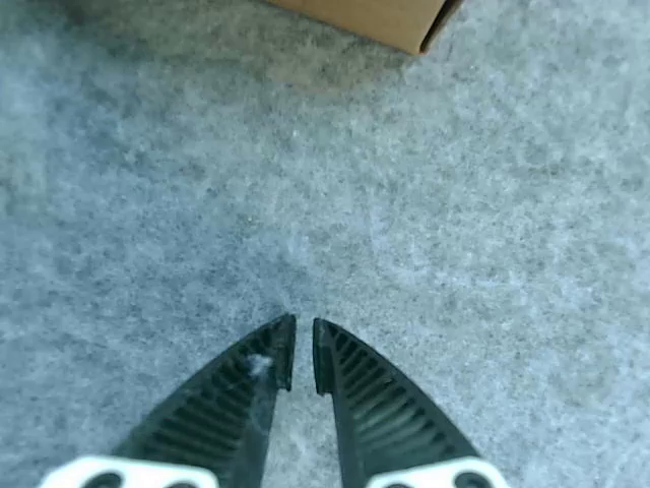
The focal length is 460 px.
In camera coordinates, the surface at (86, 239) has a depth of 0.129 m.
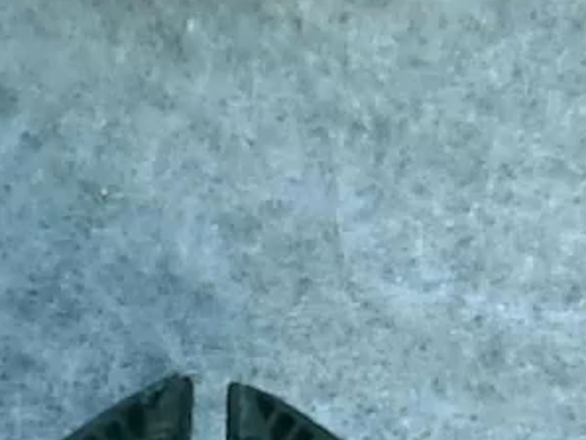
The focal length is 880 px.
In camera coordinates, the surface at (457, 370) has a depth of 0.138 m.
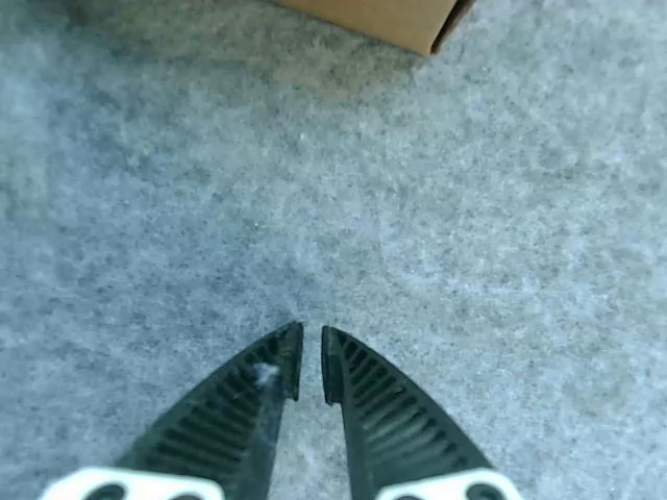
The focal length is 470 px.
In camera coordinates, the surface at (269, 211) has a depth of 0.135 m.
